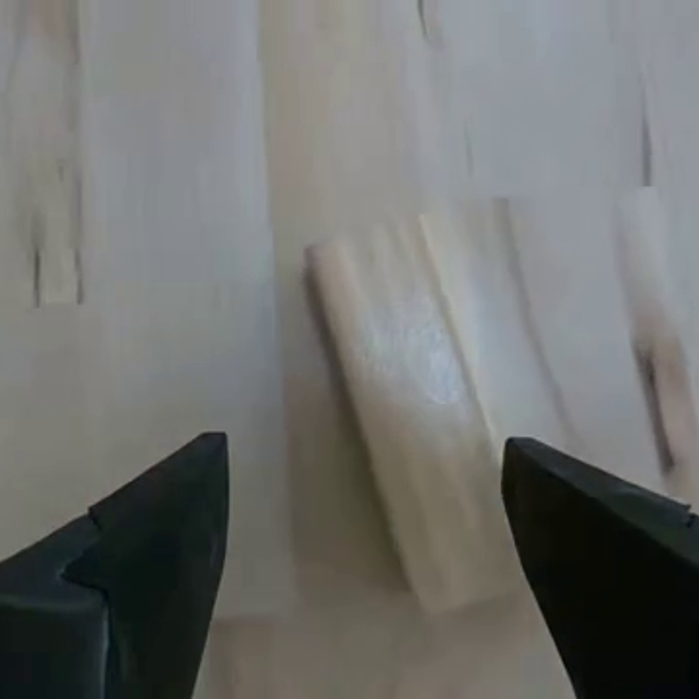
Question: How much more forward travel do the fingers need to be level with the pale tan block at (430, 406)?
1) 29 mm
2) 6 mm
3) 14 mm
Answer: 1

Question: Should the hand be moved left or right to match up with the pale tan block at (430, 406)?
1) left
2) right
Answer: 2

